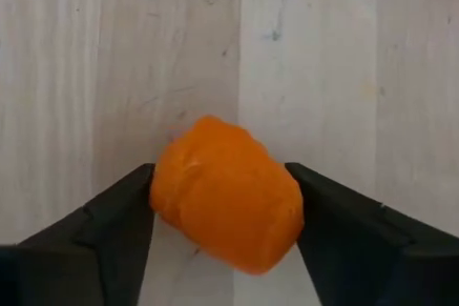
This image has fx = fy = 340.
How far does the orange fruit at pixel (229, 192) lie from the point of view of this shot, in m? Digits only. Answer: 0.080
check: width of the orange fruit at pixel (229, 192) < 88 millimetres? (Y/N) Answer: Y
